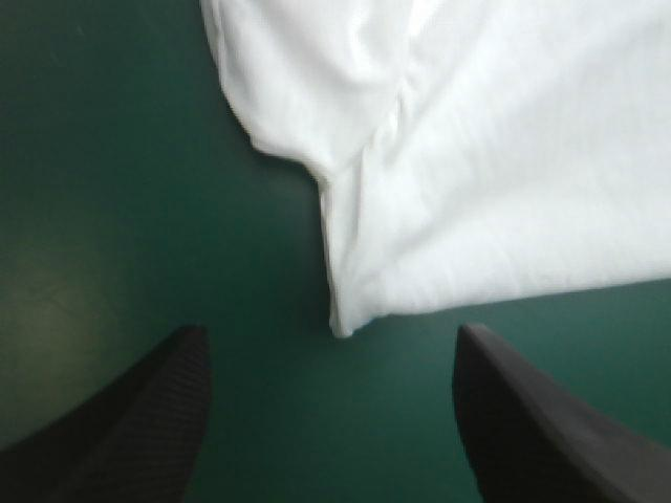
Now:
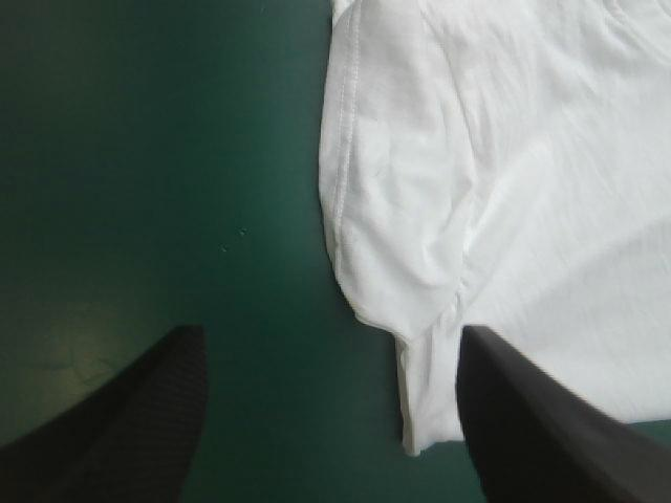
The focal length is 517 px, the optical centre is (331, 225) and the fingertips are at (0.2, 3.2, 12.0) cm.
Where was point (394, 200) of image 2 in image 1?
out of view
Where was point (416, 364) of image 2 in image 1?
[341, 207]
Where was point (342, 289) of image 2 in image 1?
[229, 102]
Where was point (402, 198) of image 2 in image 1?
out of view
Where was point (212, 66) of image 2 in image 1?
out of view
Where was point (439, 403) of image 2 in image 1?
[374, 260]
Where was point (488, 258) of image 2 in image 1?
[445, 49]
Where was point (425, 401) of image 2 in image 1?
[353, 258]
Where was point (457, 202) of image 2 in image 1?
out of view
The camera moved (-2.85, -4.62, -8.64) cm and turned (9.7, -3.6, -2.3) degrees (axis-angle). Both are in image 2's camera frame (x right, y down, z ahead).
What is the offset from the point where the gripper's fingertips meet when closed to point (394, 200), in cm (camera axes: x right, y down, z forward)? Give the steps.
Match in image 1: out of view, so can't triangulate
Estimated depth: about 27.5 cm
Right of the camera = (x - centre x) * depth / focal length = (394 - 331) * 27.5 / 517 = 3.4 cm
Down from the camera = (y - centre y) * depth / focal length = (200 - 225) * 27.5 / 517 = -1.3 cm
Offset = (right, down, depth) - fingertips = (3.4, -1.3, 27.5) - (0.2, 3.2, 12.0) = (3.2, -4.5, 15.5) cm
Is that point where the fingertips would close? no
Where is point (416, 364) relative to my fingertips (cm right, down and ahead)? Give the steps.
Match in image 1: (341, 207)
Lens distortion: small
Corrected for the turn = (341, 207) rotated by (-9.7, 3.6, 2.3) degrees = (373, 296)
Shift in y = 296 - 364 = -68 px
Pixels from centre = 296 - 225 = 71 px
Depth = (focal length * move down - pixels from centre * move ahead) / shift = (517 * (-4.62) - 71 * (-8.64)) / (-68) = (-2388.54 - (-613.44)) / (-68) = -1775.1 / (-68) = 26.1 cm
Right of the camera = (x - centre x) * depth / focal length = (416 - 331) * 26.1 / 517 = 4.3 cm
Down from the camera = (y - centre y) * depth / focal length = (364 - 225) * 26.1 / 517 = 7.0 cm
Offset = (right, down, depth) - fingertips = (4.3, 7.0, 26.1) - (0.2, 3.2, 12.0) = (4.1, 3.8, 14.1) cm
Is that point where the fingertips would close? no
